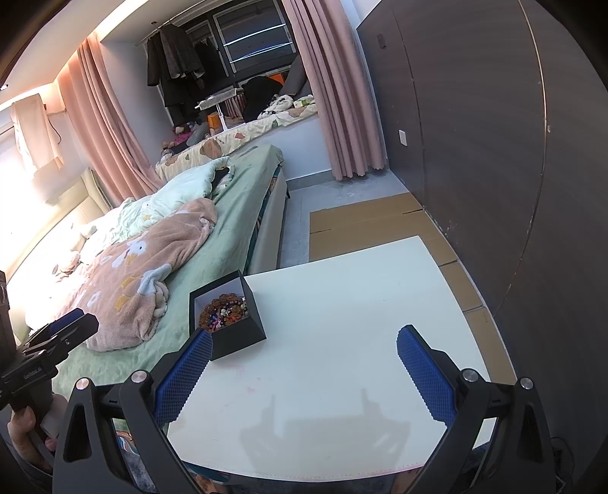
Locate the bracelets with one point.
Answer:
(224, 310)

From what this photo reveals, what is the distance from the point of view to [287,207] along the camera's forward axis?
1.699 m

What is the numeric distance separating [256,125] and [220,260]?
1.426 meters

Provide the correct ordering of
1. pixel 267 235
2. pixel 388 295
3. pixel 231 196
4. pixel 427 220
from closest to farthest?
pixel 388 295 < pixel 231 196 < pixel 267 235 < pixel 427 220

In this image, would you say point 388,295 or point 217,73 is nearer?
point 388,295

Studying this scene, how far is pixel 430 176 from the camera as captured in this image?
3.258 feet

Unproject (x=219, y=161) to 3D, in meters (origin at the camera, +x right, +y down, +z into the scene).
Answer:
(-0.435, -0.504, 1.066)

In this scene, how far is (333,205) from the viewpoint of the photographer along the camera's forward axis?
4.980 feet

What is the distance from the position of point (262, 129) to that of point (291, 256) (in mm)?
1058

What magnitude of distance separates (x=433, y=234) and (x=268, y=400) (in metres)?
1.074

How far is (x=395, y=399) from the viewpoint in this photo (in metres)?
0.222

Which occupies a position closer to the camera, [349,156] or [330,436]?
[330,436]

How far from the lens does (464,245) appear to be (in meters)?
0.805

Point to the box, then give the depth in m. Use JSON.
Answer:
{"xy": [236, 334], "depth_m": 0.320}

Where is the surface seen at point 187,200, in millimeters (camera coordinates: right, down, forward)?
(-482, -248, 864)

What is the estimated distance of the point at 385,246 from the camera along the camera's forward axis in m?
0.418

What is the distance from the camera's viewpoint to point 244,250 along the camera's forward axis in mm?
738

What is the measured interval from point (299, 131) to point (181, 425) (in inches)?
71.63

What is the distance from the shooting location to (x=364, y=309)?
0.335 metres
